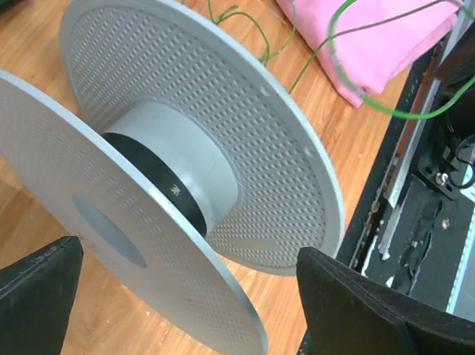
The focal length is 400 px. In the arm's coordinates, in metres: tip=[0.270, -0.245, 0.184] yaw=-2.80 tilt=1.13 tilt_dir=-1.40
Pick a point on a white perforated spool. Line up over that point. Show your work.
White perforated spool: pixel (146, 52)
Going straight down, the gripper lands at: (188, 250)
Offset right in the picture ≈ -0.015 m
Offset up in the picture ≈ 0.091 m
Picture right, in the arm's axes = (cos(yaw), sin(yaw)) = (cos(-2.80), sin(-2.80)) = (-0.942, -0.335)
Picture up, in the arm's axes = (-sin(yaw), cos(yaw)) = (0.335, -0.942)
Move = offset right · picture right + offset up · picture up = -0.015 · (-0.942, -0.335) + 0.091 · (0.335, -0.942) = (0.045, -0.081) m
New position = tip + move = (0.270, -0.245) + (0.045, -0.081) = (0.315, -0.326) m
Length of the move = √(0.045² + (-0.081)²) = 0.093 m
Lined up already (within 0.02 m)? 0.093 ≥ 0.02, so no
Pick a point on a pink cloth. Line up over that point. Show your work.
Pink cloth: pixel (377, 50)
Going straight down, the gripper lands at: (188, 250)
Offset right in the picture ≈ 0.265 m
Offset up in the picture ≈ 0.245 m
Picture right, in the arm's axes = (cos(yaw), sin(yaw)) = (cos(-2.80), sin(-2.80)) = (-0.942, -0.335)
Picture up, in the arm's axes = (-sin(yaw), cos(yaw)) = (0.335, -0.942)
Move = offset right · picture right + offset up · picture up = 0.265 · (-0.942, -0.335) + 0.245 · (0.335, -0.942) = (-0.168, -0.320) m
New position = tip + move = (0.270, -0.245) + (-0.168, -0.320) = (0.102, -0.565) m
Length of the move = √((-0.168)² + (-0.320)²) = 0.361 m
Lined up already (within 0.02 m)? 0.361 ≥ 0.02, so no
